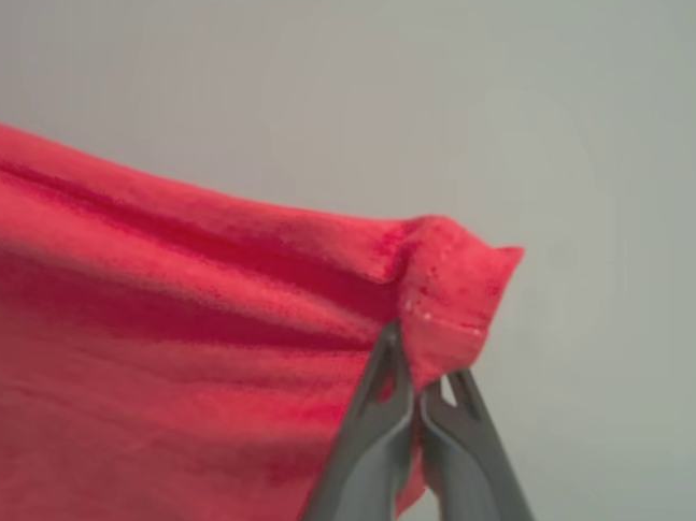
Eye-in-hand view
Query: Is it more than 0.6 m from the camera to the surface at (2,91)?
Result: no
